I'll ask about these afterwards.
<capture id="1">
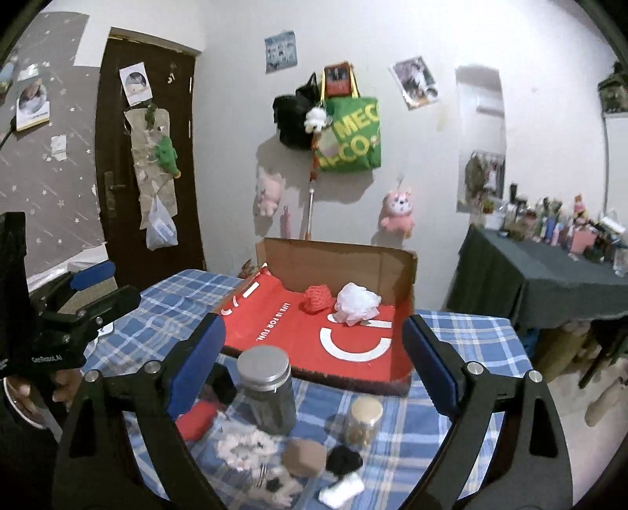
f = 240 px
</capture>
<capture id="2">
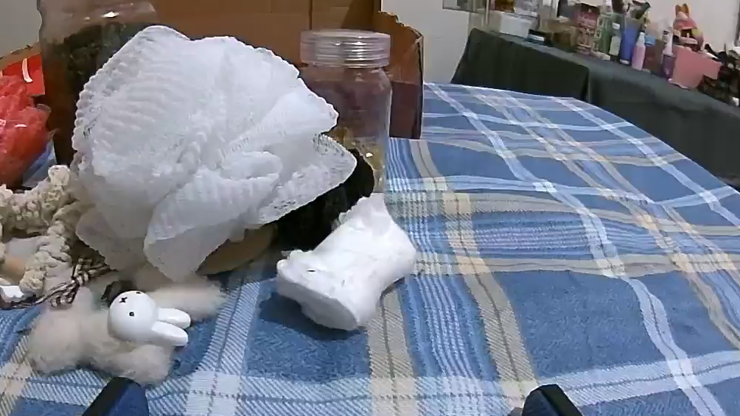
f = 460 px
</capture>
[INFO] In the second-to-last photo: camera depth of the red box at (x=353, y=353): 39.7cm
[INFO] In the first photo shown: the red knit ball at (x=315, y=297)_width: 6.4cm
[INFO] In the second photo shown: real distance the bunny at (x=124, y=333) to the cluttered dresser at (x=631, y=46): 149.4cm
